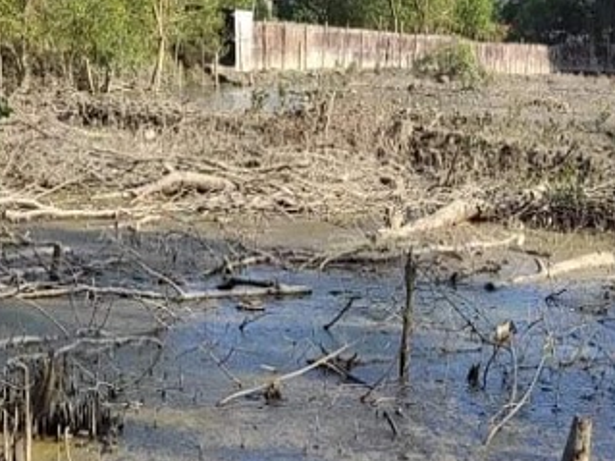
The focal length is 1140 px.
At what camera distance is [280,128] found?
15.0 metres

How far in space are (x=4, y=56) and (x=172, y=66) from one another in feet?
22.7

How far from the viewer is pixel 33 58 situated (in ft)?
77.1

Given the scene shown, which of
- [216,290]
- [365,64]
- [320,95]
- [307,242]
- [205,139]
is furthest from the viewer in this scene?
[365,64]

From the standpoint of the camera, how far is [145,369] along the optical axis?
6.12m

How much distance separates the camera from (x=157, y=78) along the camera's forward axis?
2527 cm

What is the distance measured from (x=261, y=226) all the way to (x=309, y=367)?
4.80 meters

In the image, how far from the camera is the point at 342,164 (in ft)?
40.5

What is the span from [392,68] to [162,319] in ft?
109

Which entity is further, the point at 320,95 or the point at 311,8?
the point at 311,8

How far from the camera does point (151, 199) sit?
1091 cm

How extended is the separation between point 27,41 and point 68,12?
1180 millimetres

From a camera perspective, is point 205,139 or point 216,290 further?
point 205,139

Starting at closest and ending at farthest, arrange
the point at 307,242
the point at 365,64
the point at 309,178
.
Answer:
the point at 307,242 < the point at 309,178 < the point at 365,64

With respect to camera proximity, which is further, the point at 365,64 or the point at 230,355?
the point at 365,64

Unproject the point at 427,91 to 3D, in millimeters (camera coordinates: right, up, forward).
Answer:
(2809, 3264, 26631)

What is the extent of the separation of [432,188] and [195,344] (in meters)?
5.87

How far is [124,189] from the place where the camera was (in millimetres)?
11174

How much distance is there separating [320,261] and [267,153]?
150 inches

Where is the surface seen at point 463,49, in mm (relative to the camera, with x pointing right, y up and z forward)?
(4316, 5011, 31270)

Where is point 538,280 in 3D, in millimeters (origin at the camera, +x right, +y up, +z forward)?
(1730, -374, 8512)

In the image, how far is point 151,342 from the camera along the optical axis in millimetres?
6532

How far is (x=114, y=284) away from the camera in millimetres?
7681
